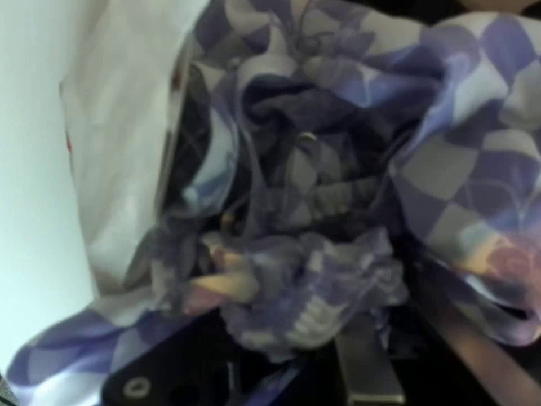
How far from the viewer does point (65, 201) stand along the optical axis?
0.16 m

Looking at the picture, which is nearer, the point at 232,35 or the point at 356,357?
the point at 356,357

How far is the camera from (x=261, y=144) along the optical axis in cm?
10.9

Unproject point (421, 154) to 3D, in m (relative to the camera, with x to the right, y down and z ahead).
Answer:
(0.036, -0.012, 0.098)

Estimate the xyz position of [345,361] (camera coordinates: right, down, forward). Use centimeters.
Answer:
(1.5, 3.2, 8.2)

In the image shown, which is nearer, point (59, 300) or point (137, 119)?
point (137, 119)

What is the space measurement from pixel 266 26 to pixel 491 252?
0.08 metres

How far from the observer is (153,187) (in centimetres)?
10.3

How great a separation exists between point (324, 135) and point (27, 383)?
3.76 inches

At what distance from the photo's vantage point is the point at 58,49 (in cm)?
13.8

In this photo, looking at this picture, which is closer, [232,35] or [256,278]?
[256,278]

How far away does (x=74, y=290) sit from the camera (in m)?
0.17

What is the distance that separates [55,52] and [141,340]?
10.0 cm

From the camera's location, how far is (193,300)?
3.89 inches

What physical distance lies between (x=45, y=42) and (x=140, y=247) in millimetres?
81

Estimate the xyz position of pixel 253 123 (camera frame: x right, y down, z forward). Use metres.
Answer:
(-0.004, -0.021, 0.108)

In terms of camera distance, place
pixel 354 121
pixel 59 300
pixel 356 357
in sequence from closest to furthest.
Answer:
pixel 356 357, pixel 354 121, pixel 59 300

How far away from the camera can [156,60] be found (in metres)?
0.10

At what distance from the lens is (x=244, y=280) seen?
9.5 centimetres

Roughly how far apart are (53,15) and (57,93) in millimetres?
25

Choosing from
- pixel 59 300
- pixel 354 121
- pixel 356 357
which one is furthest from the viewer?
pixel 59 300

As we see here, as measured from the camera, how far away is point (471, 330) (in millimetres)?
94
